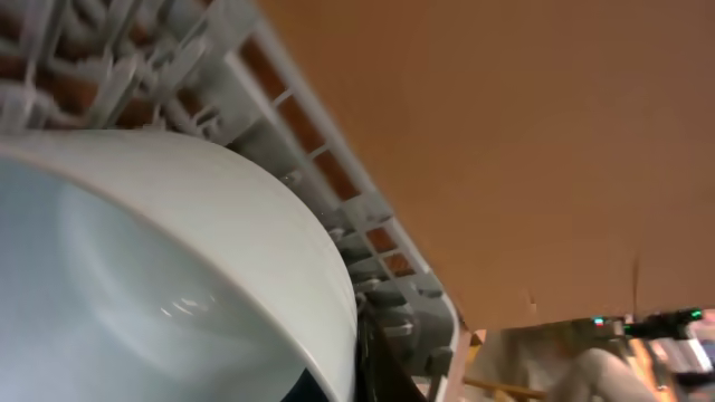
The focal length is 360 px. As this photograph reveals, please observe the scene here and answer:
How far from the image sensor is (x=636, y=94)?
312 millimetres

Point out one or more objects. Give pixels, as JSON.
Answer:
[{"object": "small light blue bowl", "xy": [146, 278]}]

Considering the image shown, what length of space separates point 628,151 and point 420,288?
0.775 ft

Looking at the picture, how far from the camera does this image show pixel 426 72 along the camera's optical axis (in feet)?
1.22

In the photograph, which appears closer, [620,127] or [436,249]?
[620,127]

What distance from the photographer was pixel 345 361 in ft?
0.23

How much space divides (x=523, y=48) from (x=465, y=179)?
0.494 ft

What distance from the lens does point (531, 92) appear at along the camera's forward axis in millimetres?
344

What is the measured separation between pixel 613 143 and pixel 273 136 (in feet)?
1.04

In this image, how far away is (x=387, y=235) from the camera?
1.089 feet

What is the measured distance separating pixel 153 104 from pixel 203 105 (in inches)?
1.86

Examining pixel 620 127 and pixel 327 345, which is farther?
pixel 620 127

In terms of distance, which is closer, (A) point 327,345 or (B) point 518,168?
(A) point 327,345

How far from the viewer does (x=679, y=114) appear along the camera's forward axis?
309 millimetres

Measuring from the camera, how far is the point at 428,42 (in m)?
0.35

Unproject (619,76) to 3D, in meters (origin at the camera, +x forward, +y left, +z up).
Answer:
(0.310, -0.230, 0.107)

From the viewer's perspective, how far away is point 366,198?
31.9 centimetres

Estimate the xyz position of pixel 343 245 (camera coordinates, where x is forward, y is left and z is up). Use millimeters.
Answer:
(357, 10, -44)
